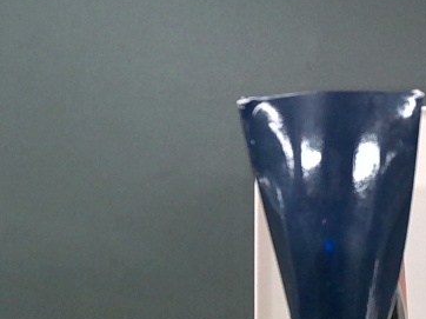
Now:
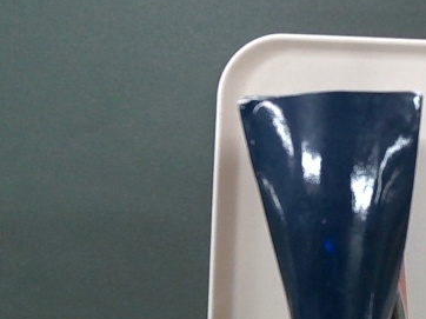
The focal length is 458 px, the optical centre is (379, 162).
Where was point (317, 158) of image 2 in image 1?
moved
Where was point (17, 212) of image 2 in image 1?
[98, 248]
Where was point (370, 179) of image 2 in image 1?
moved
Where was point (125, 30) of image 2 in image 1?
[172, 115]
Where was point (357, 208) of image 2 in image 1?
moved
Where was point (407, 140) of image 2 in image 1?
moved
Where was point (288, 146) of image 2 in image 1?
moved
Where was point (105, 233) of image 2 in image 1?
[163, 259]
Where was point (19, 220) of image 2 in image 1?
[100, 254]
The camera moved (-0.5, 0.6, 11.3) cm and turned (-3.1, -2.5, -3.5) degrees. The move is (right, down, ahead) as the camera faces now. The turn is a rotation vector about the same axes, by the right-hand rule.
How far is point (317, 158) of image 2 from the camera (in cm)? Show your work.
In image 1: it moved, so can't triangulate
Depth by eye ~ 11.0 cm
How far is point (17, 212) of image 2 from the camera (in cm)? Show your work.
In image 1: (98, 248)
Lens distortion: small
Without the rotation = (98, 248) rotated by (3.1, 2.5, 3.5) degrees = (123, 205)
Disparity in x = 123 - 17 = 106 px
Pixels from centre = 123 - 379 = -256 px
Depth = (focal length * move right - pixels from centre * move ahead) / disparity = (458 * (-0.5) - (-256) * 11.3) / 106 = (-229 - (-2892.8)) / 106 = 2663.8 / 106 = 25.1 cm
